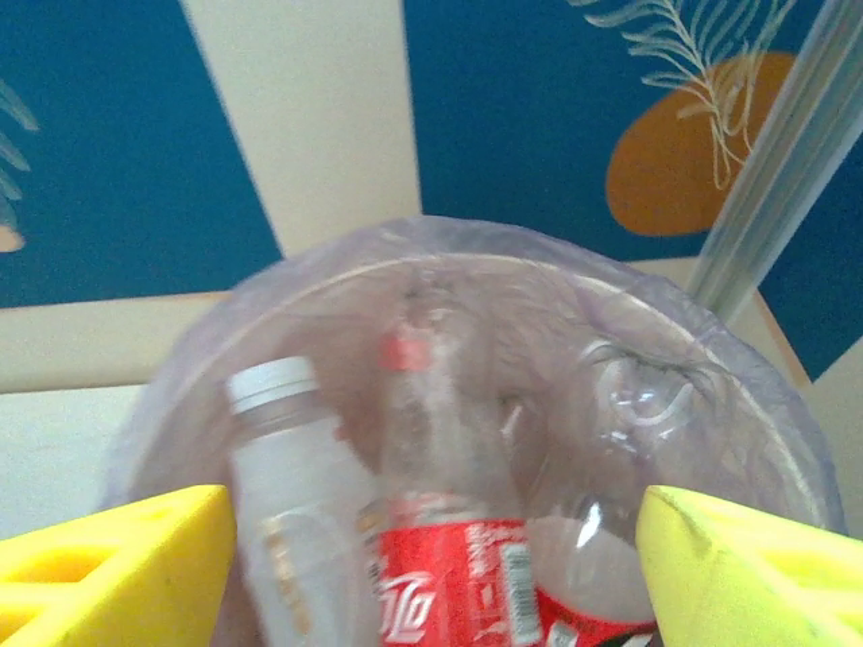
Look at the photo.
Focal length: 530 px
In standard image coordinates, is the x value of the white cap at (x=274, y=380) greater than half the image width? No
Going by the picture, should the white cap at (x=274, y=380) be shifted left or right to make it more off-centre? Left
